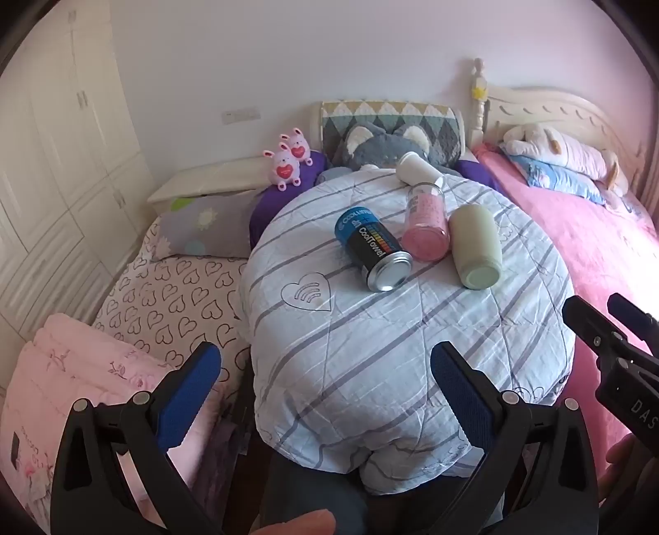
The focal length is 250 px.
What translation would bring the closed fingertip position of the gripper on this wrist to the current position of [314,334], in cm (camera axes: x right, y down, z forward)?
(-1.0, 3.7, 15.0)

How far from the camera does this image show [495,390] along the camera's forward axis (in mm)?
67

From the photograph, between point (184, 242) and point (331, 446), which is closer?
point (331, 446)

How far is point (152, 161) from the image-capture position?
151.3 centimetres

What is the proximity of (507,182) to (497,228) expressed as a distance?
26.41 inches

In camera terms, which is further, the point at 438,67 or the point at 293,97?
the point at 293,97

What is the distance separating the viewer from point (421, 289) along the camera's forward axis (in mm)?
311

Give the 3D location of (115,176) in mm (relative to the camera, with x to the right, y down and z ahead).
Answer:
(-1462, -667, 1245)

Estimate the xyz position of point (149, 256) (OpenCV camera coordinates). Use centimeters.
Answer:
(-94.0, -8.1, 114.3)

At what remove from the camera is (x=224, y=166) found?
55.70 inches

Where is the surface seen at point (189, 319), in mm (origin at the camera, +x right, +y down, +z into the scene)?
(-502, 180, 846)

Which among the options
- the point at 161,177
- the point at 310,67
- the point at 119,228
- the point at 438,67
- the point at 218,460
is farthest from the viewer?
the point at 161,177

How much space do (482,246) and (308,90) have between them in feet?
4.137

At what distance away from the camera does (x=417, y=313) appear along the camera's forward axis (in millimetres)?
285

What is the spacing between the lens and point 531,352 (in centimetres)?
21.3

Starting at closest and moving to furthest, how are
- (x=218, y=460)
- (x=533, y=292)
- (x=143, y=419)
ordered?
(x=143, y=419), (x=533, y=292), (x=218, y=460)

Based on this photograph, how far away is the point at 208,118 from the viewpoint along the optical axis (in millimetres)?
1255

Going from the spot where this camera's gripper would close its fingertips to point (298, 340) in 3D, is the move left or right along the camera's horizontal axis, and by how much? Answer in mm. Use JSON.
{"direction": "left", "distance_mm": 27}

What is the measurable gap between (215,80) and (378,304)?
154.5cm

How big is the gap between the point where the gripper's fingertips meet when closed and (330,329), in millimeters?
156

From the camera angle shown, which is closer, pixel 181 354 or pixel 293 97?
pixel 181 354

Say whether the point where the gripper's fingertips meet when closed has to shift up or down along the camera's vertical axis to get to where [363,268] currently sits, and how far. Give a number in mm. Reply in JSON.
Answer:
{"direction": "up", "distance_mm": 38}

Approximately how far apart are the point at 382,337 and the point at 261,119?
1.421m

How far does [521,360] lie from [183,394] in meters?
0.315

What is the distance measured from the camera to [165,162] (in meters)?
1.512

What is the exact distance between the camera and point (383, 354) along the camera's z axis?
0.253 meters

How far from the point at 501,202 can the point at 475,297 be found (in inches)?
11.95
